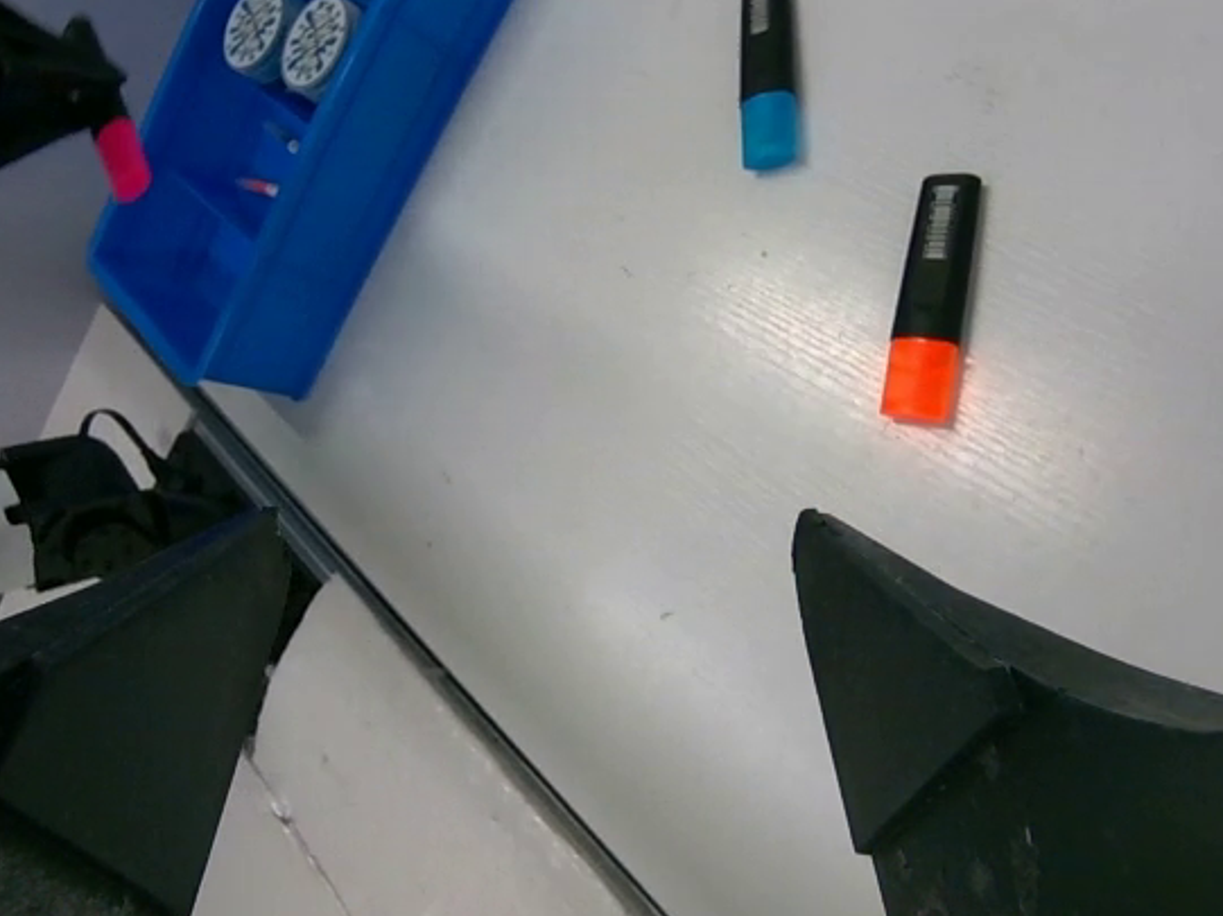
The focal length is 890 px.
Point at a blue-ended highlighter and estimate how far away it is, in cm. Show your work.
Position in the image: (769, 48)
Edges: (743, 68), (797, 66)
Size in pixels = √((797 − 743)² + (68 − 66)²) = 54 px
Real size ≈ 2.6 cm
Depth = focal length × real size / size in pixels = 890 × 2.6 / 54 = 42.9 cm
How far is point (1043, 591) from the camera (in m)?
0.334
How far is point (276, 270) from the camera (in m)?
0.538
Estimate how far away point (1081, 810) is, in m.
0.064
